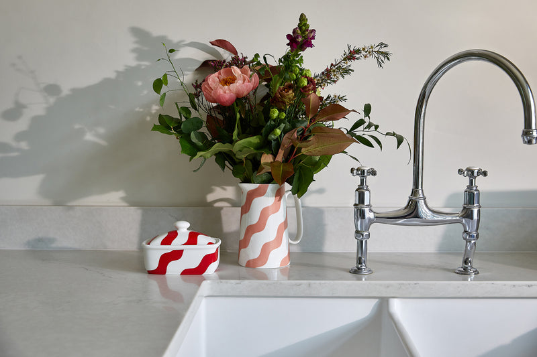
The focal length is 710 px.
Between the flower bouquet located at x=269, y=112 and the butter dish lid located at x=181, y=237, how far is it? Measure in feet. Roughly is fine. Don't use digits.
one foot
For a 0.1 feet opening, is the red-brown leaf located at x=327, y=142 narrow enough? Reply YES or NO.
NO
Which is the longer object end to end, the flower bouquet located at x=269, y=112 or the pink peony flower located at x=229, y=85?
the flower bouquet
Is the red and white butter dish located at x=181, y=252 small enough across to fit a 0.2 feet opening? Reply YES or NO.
NO
